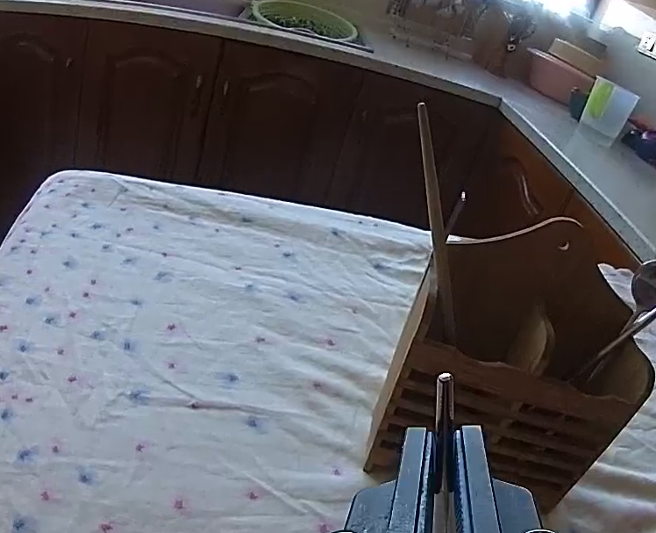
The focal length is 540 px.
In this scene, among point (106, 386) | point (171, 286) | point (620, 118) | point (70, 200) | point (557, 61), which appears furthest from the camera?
point (557, 61)

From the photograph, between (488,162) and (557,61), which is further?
(557,61)

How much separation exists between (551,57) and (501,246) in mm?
1562

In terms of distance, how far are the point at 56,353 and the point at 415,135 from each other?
1.163 m

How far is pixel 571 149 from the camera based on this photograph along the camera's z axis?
1065 millimetres

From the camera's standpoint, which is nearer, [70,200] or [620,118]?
[70,200]

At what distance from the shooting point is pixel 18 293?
395mm

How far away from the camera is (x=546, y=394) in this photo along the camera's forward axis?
283 mm

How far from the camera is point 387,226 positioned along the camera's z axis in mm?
625

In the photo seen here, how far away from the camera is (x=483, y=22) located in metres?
1.567

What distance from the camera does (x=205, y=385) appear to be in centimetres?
37.3

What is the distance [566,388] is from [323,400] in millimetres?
178

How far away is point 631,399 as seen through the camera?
0.916 ft

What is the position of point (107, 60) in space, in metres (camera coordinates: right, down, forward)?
(-0.564, -0.506, 1.200)

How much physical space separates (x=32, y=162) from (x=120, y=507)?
1.329 m

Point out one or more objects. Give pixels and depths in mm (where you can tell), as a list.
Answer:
- wooden utensil holder (506,376): 283 mm
- wooden chopstick (437,228)
- metal spoon (653,282): 298 mm

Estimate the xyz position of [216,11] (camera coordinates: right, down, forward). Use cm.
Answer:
(-35.7, -74.3, 145.7)

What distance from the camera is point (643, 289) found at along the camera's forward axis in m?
0.304
